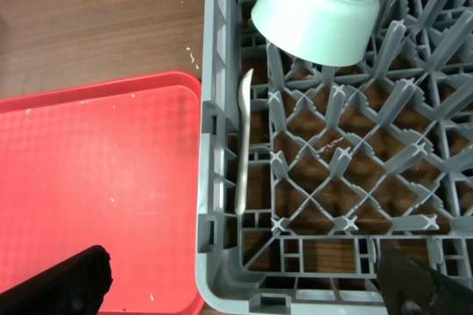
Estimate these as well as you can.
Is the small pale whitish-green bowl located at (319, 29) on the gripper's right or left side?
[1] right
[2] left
1
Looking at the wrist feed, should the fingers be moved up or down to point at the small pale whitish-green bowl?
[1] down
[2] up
2
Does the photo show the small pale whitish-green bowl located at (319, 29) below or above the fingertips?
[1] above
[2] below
1
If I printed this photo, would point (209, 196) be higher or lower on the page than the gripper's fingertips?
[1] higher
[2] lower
1
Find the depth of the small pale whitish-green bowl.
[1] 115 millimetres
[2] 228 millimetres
2
